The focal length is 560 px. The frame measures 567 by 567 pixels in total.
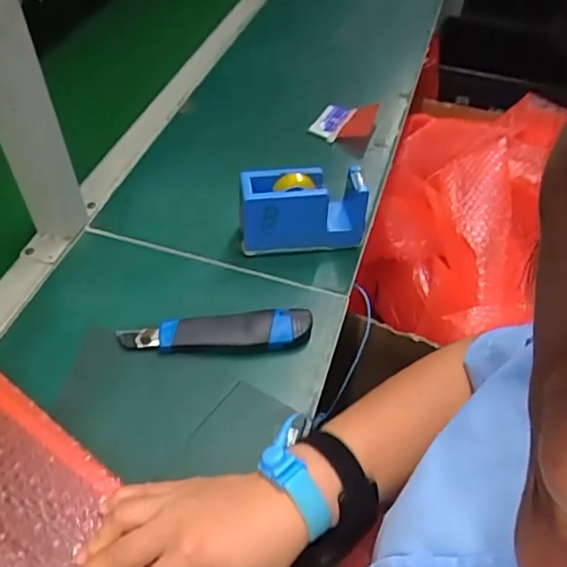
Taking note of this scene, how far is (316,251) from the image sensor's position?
0.615m

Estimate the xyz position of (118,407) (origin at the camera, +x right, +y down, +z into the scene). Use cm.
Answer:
(-14.9, 11.1, 50.8)

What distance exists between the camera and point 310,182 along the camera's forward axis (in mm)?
577

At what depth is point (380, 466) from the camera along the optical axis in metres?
0.421

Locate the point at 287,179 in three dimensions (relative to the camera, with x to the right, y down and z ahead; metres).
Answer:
(0.004, -0.106, 0.573)

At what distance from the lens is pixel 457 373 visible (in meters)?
0.466

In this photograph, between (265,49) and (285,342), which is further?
(265,49)

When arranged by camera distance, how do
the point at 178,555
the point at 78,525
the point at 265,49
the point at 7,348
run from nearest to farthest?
the point at 178,555 → the point at 78,525 → the point at 7,348 → the point at 265,49

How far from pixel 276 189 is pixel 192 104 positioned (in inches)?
13.33

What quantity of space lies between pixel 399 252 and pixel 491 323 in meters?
0.184

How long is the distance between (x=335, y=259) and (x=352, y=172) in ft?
0.310

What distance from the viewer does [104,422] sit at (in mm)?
507

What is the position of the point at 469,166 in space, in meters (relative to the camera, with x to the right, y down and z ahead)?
(0.286, -0.181, 0.868)

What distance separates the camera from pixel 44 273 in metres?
0.585

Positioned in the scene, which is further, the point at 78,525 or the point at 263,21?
the point at 263,21

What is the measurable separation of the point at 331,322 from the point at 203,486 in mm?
211

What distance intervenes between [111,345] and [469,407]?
0.321 meters

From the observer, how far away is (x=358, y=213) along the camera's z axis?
60.7 centimetres

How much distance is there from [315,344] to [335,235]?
0.133 metres

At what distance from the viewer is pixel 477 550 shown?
0.894 ft

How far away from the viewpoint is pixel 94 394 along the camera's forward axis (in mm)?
506

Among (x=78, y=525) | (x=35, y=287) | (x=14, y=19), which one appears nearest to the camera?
(x=78, y=525)

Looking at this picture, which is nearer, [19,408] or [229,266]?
[19,408]
